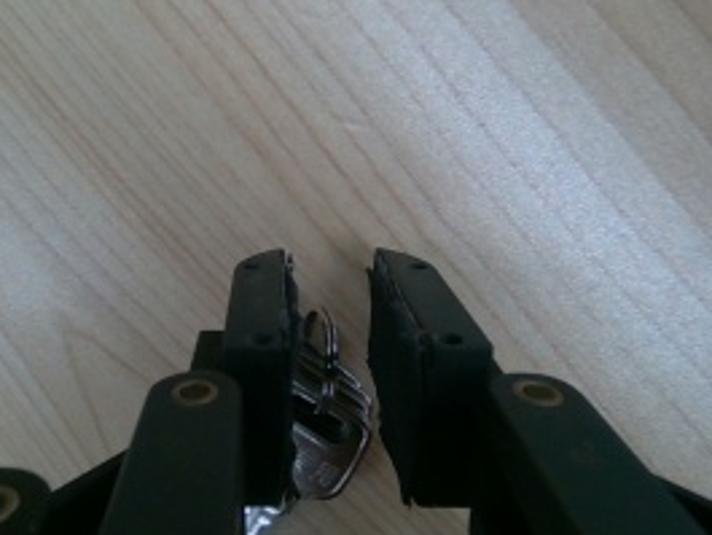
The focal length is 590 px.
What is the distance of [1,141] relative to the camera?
0.116 metres

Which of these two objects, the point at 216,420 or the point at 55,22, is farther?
the point at 55,22

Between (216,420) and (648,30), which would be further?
(648,30)

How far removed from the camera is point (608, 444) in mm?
64

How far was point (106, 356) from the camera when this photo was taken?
4.73 inches

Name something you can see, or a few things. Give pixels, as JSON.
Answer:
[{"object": "ring", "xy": [323, 409]}]

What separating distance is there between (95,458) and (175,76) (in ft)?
0.275

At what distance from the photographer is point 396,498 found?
4.79 inches

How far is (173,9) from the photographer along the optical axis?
0.373 feet

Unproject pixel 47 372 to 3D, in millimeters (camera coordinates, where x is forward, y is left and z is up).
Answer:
(121, 68, -23)

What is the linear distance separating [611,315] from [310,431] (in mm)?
61

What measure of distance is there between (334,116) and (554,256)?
0.050 meters

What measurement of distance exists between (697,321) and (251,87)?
96 millimetres

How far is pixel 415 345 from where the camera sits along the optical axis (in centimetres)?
7.5

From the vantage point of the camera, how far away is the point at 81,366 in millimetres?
121

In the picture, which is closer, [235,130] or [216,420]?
[216,420]

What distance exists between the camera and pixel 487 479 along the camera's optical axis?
73mm

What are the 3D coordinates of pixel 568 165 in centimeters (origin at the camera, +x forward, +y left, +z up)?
(11.5, -3.9, 1.9)
